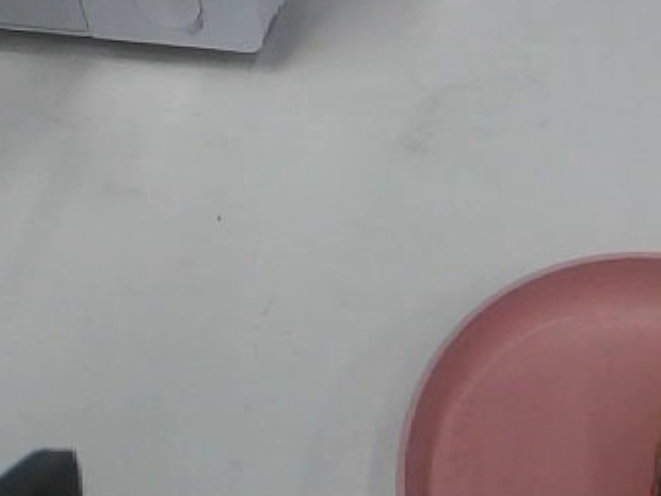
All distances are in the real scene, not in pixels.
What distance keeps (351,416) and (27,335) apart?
0.14 meters

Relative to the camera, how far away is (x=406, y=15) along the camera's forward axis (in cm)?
57.4

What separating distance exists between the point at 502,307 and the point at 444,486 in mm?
76

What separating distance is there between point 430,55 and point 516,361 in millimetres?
214

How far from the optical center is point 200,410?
1.335 feet

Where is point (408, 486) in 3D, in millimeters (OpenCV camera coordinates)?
(27, 84, 353)

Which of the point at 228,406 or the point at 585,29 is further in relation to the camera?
the point at 585,29

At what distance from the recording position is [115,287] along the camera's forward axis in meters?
0.45

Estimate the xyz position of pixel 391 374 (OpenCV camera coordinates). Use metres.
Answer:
(0.025, 0.052, 0.414)

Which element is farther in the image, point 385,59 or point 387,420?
point 385,59

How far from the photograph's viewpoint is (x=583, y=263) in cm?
41.0

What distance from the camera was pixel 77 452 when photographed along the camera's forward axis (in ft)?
1.30

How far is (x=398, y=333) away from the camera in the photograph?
1.403ft

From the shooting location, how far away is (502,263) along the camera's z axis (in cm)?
45.1

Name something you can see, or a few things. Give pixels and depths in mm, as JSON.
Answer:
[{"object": "round pink plate", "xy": [535, 478], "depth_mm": 371}]

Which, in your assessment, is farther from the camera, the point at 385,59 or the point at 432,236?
the point at 385,59

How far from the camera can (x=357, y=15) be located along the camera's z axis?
0.57 metres

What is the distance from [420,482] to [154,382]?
122 millimetres
